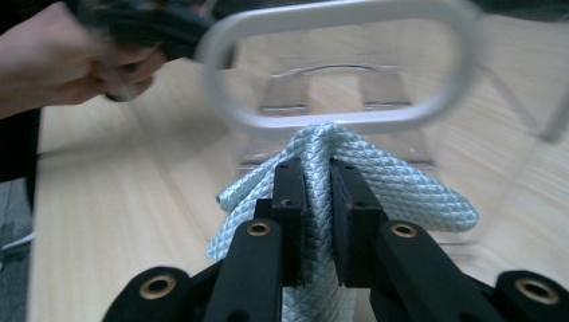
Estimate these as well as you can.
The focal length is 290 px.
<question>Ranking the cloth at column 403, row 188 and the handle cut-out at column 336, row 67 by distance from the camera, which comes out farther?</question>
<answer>the handle cut-out</answer>
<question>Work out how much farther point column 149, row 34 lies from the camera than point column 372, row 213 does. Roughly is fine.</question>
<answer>about 80 mm</answer>
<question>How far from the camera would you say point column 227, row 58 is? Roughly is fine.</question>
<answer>about 155 mm</answer>
